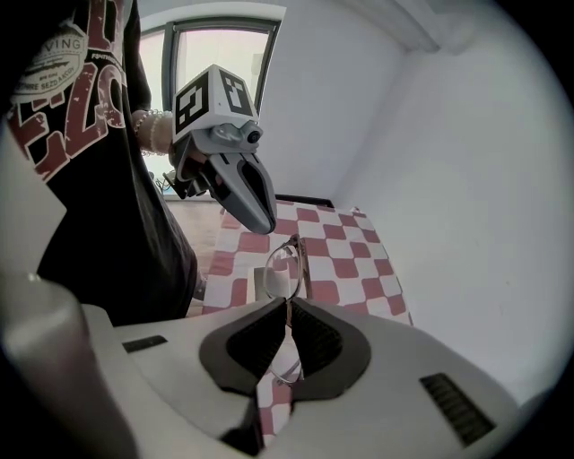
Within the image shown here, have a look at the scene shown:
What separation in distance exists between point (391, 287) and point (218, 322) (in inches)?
20.69

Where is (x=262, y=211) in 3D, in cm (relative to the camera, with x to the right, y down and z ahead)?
(-3.0, -2.1, 15.3)

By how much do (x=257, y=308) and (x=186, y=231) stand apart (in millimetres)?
1461

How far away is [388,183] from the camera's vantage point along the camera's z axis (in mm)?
950

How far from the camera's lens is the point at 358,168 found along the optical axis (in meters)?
1.29

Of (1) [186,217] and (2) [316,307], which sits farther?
(1) [186,217]

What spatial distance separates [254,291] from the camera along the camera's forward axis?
0.895ft

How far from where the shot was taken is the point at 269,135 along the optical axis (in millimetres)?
1029

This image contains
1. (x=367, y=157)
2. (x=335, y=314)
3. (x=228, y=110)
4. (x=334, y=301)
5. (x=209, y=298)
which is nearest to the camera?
(x=335, y=314)

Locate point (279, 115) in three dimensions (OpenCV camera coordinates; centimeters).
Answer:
(-7.3, -92.1, 90.3)

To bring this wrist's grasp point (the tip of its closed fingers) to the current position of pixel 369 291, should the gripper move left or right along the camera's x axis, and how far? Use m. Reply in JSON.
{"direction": "right", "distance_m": 0.253}

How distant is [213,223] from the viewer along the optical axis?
1300 millimetres

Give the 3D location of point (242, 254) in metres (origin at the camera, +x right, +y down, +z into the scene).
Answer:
(-0.119, 0.065, 0.339)

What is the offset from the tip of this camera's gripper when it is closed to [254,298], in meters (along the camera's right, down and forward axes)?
(-0.065, 0.093, 0.158)

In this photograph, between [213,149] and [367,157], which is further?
[367,157]

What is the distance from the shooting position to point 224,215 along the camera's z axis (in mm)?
401

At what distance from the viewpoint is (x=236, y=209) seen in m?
0.14

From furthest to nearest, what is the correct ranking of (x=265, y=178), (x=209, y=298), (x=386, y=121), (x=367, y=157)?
1. (x=367, y=157)
2. (x=386, y=121)
3. (x=209, y=298)
4. (x=265, y=178)

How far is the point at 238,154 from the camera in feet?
0.49

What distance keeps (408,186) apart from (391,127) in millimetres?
560

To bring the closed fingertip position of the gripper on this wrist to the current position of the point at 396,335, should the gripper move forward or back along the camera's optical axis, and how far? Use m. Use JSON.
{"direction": "back", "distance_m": 0.065}

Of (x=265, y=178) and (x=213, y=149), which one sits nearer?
(x=213, y=149)

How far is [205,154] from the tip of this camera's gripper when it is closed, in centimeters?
14.9

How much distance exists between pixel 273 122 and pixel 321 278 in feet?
3.91

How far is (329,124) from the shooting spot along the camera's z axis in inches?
39.55

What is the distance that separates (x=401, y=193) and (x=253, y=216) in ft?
3.86

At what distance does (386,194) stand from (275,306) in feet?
4.18
